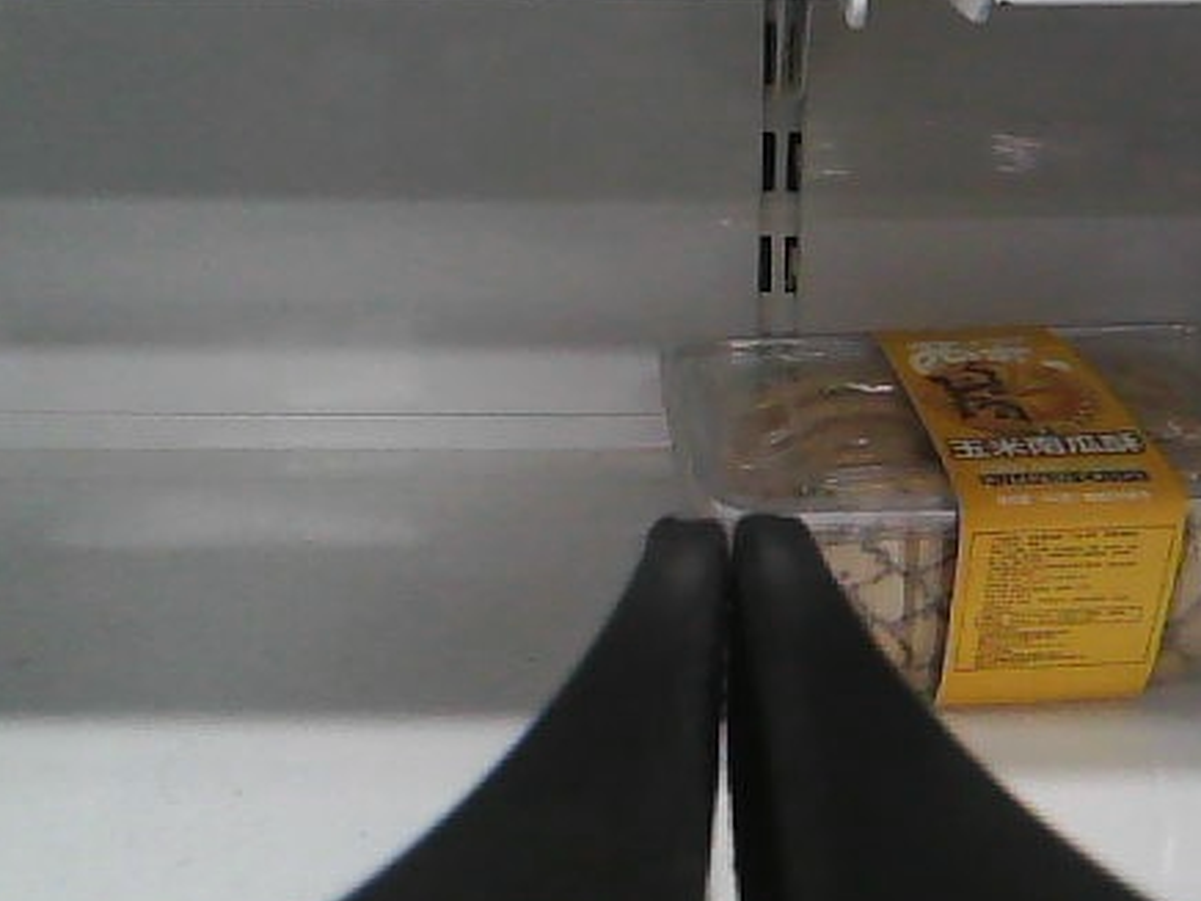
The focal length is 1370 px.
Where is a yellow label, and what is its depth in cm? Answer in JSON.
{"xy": [1072, 505], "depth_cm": 42.8}
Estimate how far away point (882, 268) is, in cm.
63.0
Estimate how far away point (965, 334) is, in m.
0.56
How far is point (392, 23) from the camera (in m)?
0.59
